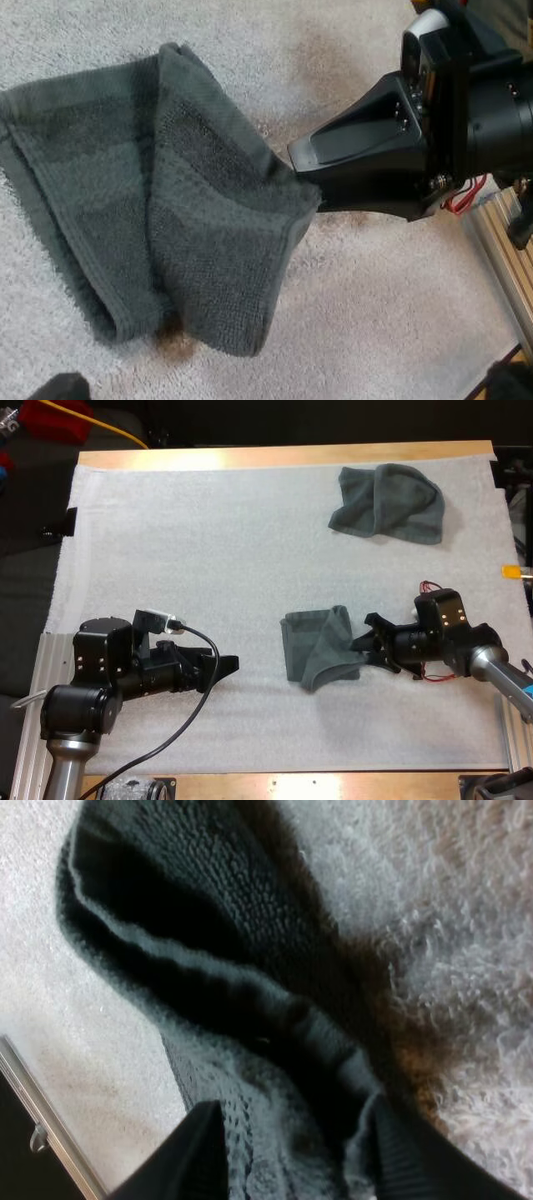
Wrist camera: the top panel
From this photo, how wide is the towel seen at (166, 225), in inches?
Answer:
6.7 in
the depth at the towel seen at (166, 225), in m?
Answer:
0.349 m
